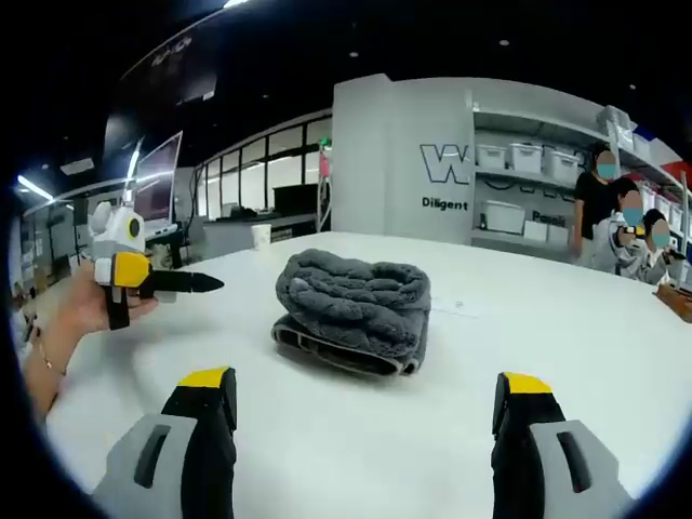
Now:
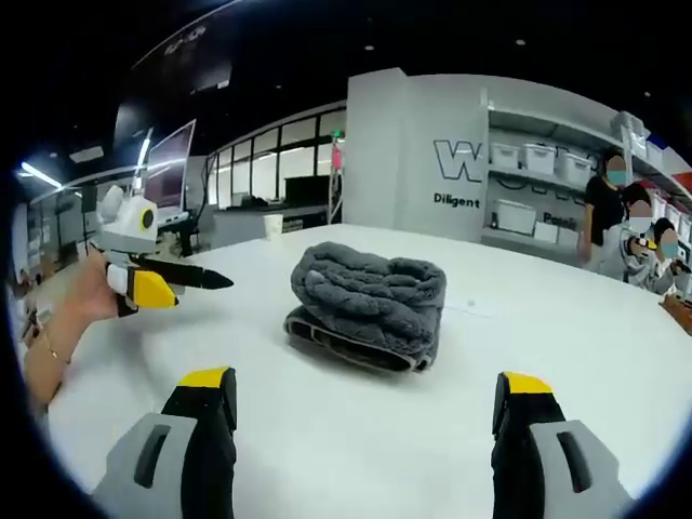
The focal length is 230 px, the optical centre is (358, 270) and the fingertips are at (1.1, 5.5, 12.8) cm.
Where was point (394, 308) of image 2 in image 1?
[377, 312]
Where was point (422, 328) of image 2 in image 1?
[406, 331]
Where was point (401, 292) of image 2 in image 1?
[384, 296]
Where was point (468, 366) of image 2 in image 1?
[458, 367]
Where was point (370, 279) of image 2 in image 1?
[353, 284]
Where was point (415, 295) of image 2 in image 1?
[398, 299]
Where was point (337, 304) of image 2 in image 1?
[322, 310]
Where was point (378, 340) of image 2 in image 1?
[363, 344]
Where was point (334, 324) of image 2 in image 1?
[319, 330]
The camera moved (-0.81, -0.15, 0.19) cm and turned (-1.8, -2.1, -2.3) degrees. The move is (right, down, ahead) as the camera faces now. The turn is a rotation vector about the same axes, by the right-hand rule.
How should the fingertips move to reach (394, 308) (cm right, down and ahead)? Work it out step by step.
Same point in image 1: (377, 312)
Lens distortion: small
Without the rotation = (377, 312) rotated by (1.8, 2.1, 2.3) degrees = (384, 306)
Parallax in x = 384 − 394 = -10 px
Pixels from centre = 384 − 358 = 26 px
Depth = (focal length × move right − pixels from centre × move ahead) / parallax = (230 × (-0.81) − 26 × 0.19) / (-10) = (-186.3 − 4.94) / (-10) = -191.24 / (-10) = 19.1 cm
Right of the camera = (x − centre x) × depth / focal length = (394 − 358) × 19.1 / 230 = 3.0 cm
Down from the camera = (y − centre y) × depth / focal length = (308 − 270) × 19.1 / 230 = 3.2 cm
From the fingertips = (right, down, depth) − fingertips = (3.0, 3.2, 19.1) − (1.1, 5.5, 12.8) = (1.9, -2.3, 6.3) cm
Between the fingers? no
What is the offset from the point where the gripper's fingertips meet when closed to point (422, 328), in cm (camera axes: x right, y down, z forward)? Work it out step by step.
Same point in image 1: (406, 331)
Lens distortion: too large to triangulate
Depth ≈ 17.7 cm
Right of the camera ≈ 5.2 cm
Down from the camera ≈ 4.7 cm
From the fingertips = (right, down, depth) − fingertips = (5.2, 4.7, 17.7) − (1.1, 5.5, 12.8) = (4.1, -0.8, 4.9) cm
Between the fingers? no
